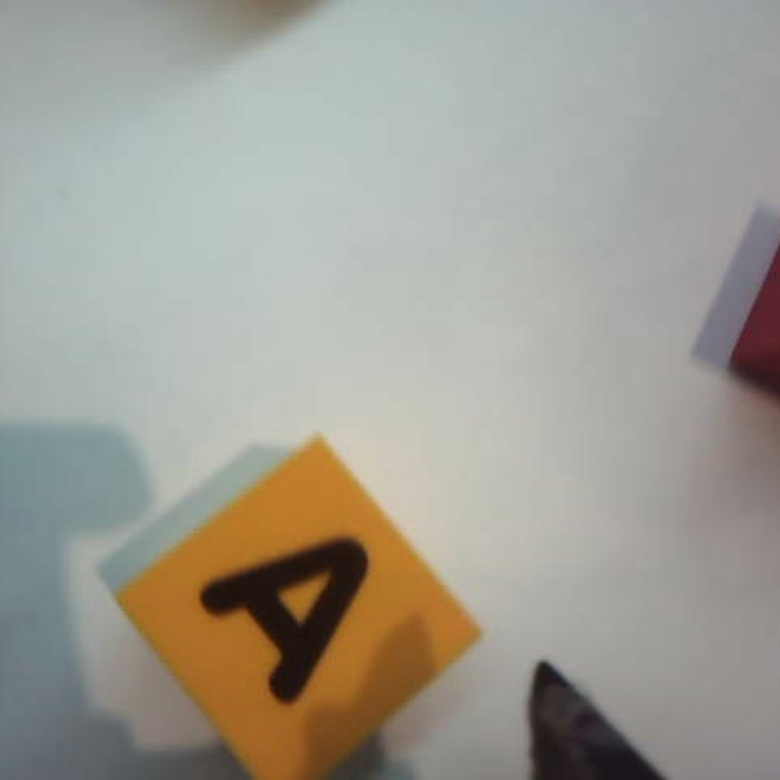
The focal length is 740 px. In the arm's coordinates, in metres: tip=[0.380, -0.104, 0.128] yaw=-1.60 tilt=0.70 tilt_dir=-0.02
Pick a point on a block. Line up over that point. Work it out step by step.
Block: pixel (294, 631)
Going straight down, the gripper lands at: (260, 642)
Gap right in the image ≈ 0.006 m
Gap up in the image ≈ 0.002 m
Image right, in the arm's axes = (cos(yaw), sin(yaw)) = (cos(-1.60), sin(-1.60)) = (-0.029, -1.000)
Image up, in the arm's axes = (-sin(yaw), cos(yaw)) = (1.000, -0.029)
Move = gap right · image right + gap up · image up = 0.006 · (-0.029, -1.000) + 0.002 · (1.000, -0.029) = (0.002, -0.006) m
Target = tip + move = (0.380, -0.104) + (0.002, -0.006) = (0.382, -0.110) m
Length of the move = √(0.002² + (-0.006)²) = 0.006 m
Already lined up (within 0.02 m)? 0.006 < 0.02, so yes
